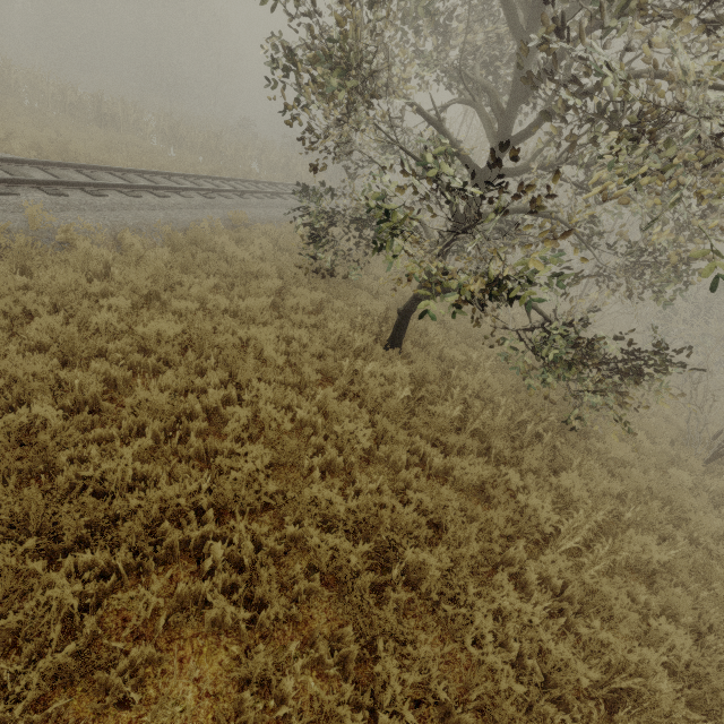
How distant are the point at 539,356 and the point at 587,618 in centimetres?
439

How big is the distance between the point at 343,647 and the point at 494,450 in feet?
14.1

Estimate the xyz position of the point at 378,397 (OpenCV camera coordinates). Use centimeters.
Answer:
(31, 67, 677)

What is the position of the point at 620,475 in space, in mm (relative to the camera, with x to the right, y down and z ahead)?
(5411, 2380, 7578)

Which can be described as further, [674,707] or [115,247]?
[115,247]

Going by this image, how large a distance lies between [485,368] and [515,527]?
172 inches

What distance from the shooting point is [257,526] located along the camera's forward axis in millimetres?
3828

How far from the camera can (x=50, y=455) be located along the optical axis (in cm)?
395

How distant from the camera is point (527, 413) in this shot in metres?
7.45

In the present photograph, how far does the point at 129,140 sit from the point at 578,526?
2339 cm

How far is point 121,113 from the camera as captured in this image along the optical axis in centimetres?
1925

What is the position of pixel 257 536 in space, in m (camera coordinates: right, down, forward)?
(-1.14, 1.90, 3.94)

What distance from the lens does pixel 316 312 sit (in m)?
9.72

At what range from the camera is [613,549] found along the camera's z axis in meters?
5.01

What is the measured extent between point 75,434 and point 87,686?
2520 mm

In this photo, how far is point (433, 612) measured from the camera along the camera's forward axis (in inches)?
163

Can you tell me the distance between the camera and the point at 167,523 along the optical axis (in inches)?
142

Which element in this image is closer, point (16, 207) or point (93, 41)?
point (16, 207)

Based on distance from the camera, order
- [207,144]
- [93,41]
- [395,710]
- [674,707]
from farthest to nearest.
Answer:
[93,41] → [207,144] → [674,707] → [395,710]

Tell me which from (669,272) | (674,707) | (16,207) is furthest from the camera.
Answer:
(16,207)

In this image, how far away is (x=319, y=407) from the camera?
6.36m

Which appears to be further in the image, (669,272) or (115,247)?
(115,247)
